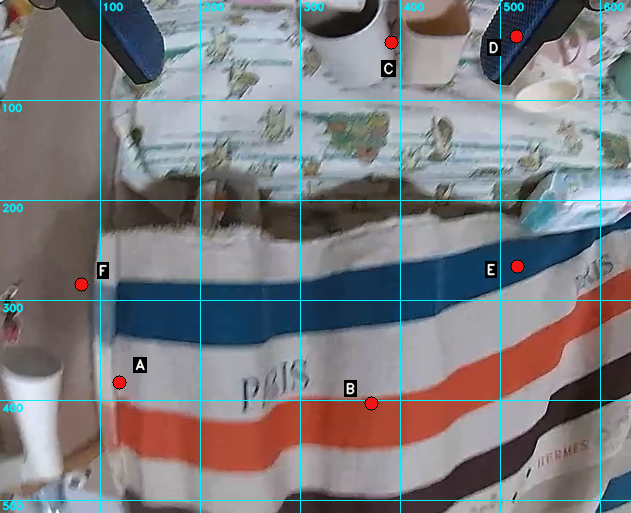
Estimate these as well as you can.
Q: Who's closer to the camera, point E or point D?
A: Point D
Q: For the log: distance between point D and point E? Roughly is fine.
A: About 0.46 m
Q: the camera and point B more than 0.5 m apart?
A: No
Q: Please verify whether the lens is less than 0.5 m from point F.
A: Yes
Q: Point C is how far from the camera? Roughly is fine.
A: About 0.37 m
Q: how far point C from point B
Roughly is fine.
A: About 0.40 m
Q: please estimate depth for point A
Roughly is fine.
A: About 0.37 m
